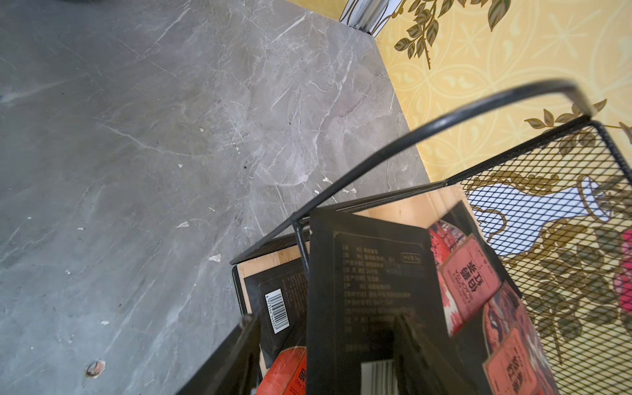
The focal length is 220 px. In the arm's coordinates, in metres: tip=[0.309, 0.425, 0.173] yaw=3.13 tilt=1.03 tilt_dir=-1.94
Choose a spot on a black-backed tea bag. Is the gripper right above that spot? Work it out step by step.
Black-backed tea bag: at (369, 280)
Where the gripper would land: (324, 325)
Gap right in the picture ≈ 0.017 m
Gap up in the picture ≈ 0.017 m
Picture right, in the arm's axes = (cos(yaw), sin(yaw)) = (cos(3.13), sin(3.13)) = (-1.000, 0.012)
Picture up, in the arm's axes = (-sin(yaw), cos(yaw)) = (-0.012, -1.000)
Move = gap right × picture right + gap up × picture up = 0.017 × (-1.000, 0.012) + 0.017 × (-0.012, -1.000) = (-0.017, -0.017) m
Target = tip + move = (0.309, 0.425) + (-0.017, -0.017) = (0.292, 0.408) m
Length of the move = √((-0.017)² + (-0.017)²) = 0.024 m
Lined up (within 0.02 m)? 0.024 ≥ 0.02, so no
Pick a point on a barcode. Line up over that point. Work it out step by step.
Barcode: at (277, 307)
Where the gripper would land: (324, 325)
Gap right in the picture ≈ 0.031 m, ignoring height (the point only appears left of the landing spot because of the viewpoint)
Gap up in the picture ≈ 0.010 m
Picture right, in the arm's axes = (cos(yaw), sin(yaw)) = (cos(3.13), sin(3.13)) = (-1.000, 0.012)
Picture up, in the arm's axes = (-sin(yaw), cos(yaw)) = (-0.012, -1.000)
Move = gap right × picture right + gap up × picture up = 0.031 × (-1.000, 0.012) + 0.010 × (-0.012, -1.000) = (-0.031, -0.010) m
Target = tip + move = (0.309, 0.425) + (-0.031, -0.010) = (0.278, 0.415) m
Length of the move = √((-0.031)² + (-0.010)²) = 0.033 m
Lined up already (within 0.02 m)? 0.033 ≥ 0.02, so no
